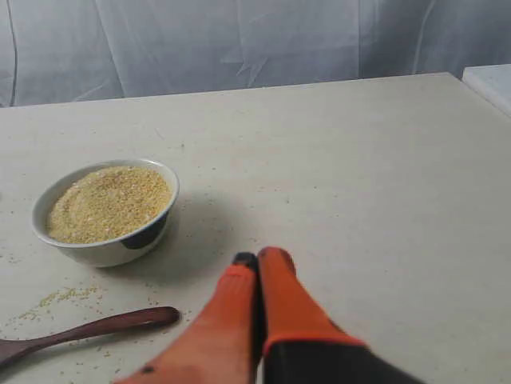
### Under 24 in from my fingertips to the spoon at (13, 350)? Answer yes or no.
Yes.

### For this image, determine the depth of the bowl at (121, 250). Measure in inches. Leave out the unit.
12.5

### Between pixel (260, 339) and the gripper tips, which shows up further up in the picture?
The gripper tips.

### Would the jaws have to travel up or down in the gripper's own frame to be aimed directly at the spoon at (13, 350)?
down

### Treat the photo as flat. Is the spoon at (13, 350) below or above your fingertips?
Below.

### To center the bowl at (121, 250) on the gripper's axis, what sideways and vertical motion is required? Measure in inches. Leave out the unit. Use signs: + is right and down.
[-4.2, 3.7]

